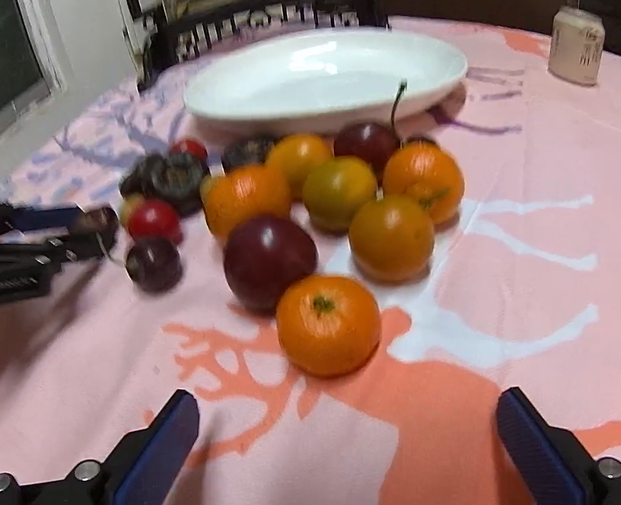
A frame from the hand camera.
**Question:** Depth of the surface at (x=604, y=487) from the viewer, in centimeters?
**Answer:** It's about 4.6 cm away.

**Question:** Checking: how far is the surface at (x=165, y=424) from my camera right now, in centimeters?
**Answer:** About 8.9 cm.

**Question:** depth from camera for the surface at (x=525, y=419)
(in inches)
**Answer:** About 3.2 in.

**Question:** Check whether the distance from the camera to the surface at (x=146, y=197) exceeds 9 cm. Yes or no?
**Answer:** yes

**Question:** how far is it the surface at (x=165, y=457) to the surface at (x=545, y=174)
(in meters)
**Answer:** 0.243 m or so.

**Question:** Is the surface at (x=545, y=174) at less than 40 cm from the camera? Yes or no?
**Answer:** yes

